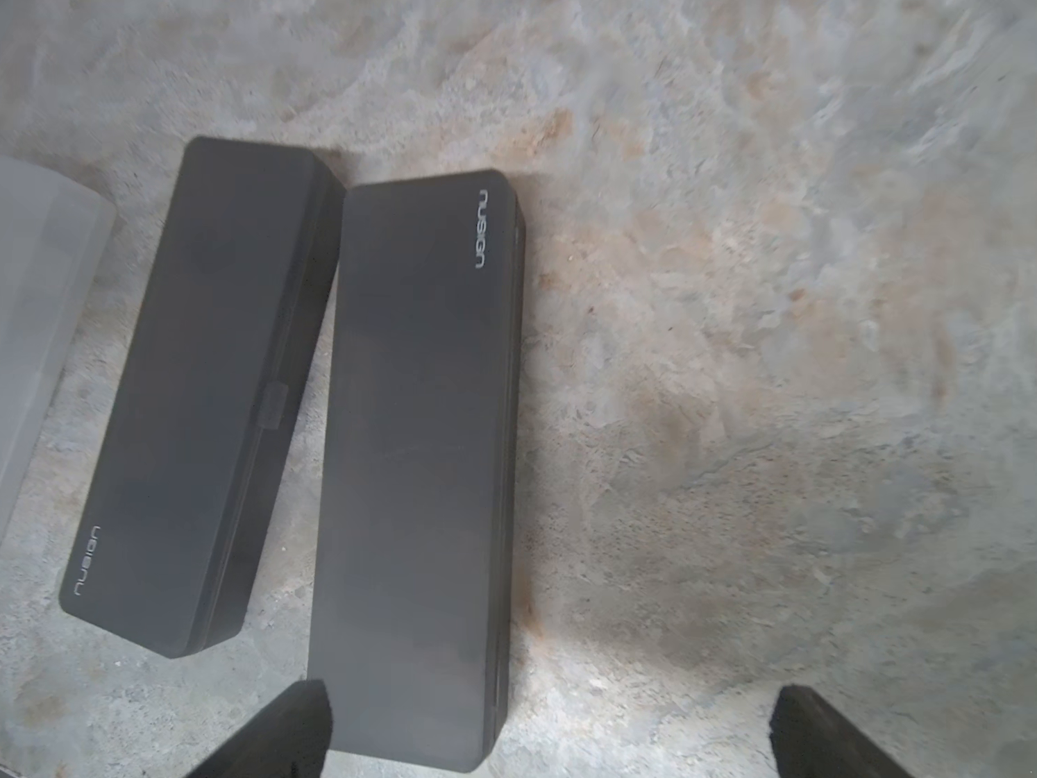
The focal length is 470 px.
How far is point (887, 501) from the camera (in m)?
0.159
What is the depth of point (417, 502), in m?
0.171
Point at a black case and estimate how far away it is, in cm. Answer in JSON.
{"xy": [168, 544], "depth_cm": 19.2}
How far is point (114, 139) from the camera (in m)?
0.256
